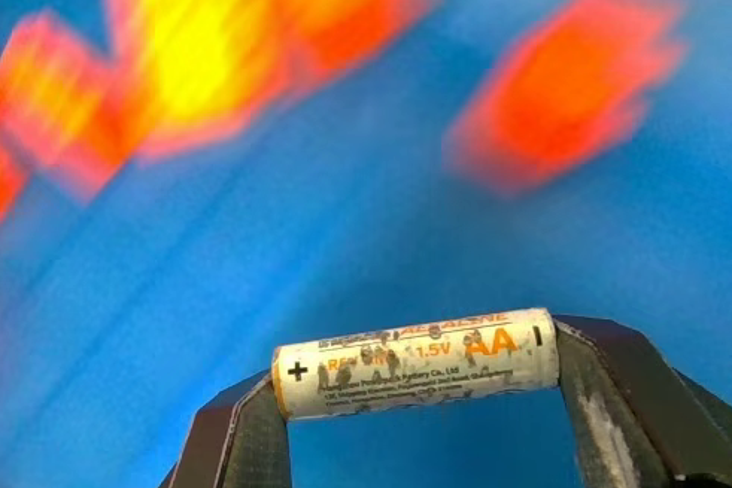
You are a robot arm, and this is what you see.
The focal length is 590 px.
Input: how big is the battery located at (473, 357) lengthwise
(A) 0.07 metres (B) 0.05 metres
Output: (B)
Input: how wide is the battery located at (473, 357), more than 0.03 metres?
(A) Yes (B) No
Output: (B)
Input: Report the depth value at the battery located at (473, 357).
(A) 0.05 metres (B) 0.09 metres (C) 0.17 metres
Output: (B)
